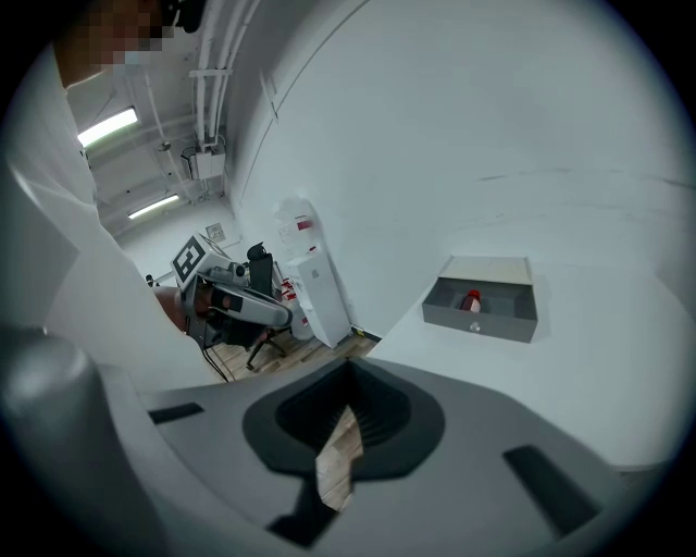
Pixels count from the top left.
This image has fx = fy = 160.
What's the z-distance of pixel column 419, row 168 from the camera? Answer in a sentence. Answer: The depth of pixel column 419, row 168 is 53.5 cm.
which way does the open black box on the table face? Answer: The open box on the table is grey, not black, and its opening faces up.
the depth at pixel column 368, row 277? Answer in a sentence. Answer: In camera coordinates, pixel column 368, row 277 has a depth of 101.2 cm.
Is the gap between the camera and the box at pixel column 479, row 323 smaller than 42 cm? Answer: Yes.
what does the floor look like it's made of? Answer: wood or wood-look planks
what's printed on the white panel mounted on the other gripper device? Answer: It has a black-and-white square fiducial-style marker on it.
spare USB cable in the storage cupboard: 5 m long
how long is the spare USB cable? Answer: 5 m
